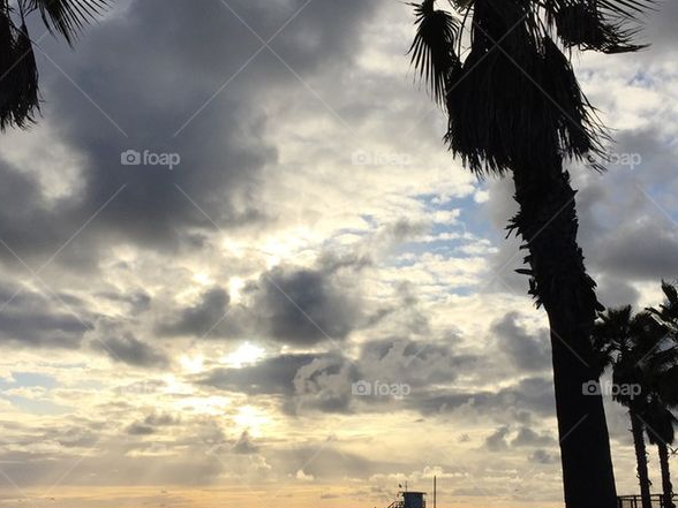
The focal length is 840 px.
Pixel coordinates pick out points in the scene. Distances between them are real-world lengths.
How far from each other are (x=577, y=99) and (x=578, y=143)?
2.03 feet

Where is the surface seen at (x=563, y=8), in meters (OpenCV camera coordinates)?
(3.06, -3.35, 11.25)

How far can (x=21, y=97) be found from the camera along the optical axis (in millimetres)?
13423

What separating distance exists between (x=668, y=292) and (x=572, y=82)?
30857 mm

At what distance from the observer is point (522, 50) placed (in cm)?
1068

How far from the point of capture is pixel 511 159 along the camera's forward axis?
10.8 meters

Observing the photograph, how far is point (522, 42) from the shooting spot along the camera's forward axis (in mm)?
10704

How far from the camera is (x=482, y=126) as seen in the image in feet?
35.2

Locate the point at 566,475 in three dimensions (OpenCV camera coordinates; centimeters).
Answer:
(268, 260, 986)

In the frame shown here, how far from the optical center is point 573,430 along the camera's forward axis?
9816 mm

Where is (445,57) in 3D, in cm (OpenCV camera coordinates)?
(164, -303, 1274)

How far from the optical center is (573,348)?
392 inches

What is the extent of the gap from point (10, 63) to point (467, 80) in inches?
279

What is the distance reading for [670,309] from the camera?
38178 millimetres

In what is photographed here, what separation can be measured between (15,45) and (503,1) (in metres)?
7.68

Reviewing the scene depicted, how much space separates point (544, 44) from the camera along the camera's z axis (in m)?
11.0

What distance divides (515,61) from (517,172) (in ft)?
4.67
